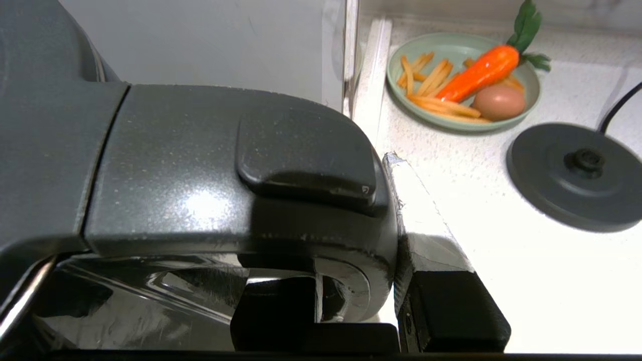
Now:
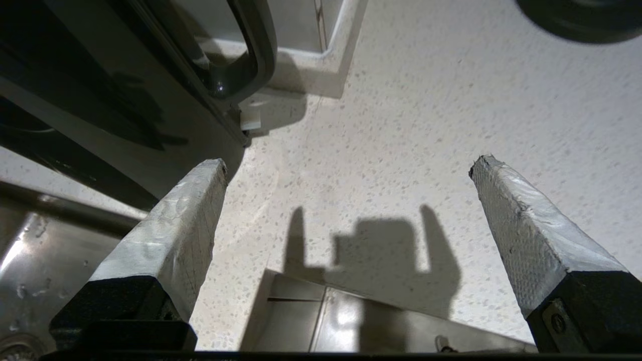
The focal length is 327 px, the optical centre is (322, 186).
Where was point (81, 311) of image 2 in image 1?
on the gripper
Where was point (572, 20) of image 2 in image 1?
[575, 209]
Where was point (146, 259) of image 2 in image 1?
moved
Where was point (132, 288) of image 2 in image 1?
on the gripper
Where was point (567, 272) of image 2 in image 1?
on the gripper
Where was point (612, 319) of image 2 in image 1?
on the gripper
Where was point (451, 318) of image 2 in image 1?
out of view
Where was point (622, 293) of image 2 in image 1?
on the gripper
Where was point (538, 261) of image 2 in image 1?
on the gripper
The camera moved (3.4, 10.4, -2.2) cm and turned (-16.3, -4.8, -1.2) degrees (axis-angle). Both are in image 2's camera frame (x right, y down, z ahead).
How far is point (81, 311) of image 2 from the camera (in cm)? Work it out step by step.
In image 1: it moves with the camera, so can't triangulate
Estimated depth ≈ 7.3 cm
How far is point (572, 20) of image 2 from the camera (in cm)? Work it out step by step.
In image 1: (575, 209)
Lens distortion: small
With the camera's turn undone = (575, 209) rotated by (16.3, 4.8, 1.2) degrees = (628, 119)
Disparity in y = 119 - 20 = 99 px
Pixels from centre = 119 - 186 = -67 px
Depth = (focal length · move down - pixels from centre · move ahead) / disparity = (327 · 10.4 - (-67) · (-2.2)) / 99 = (3400.8 - 147.4) / 99 = 3253.4 / 99 = 32.9 cm
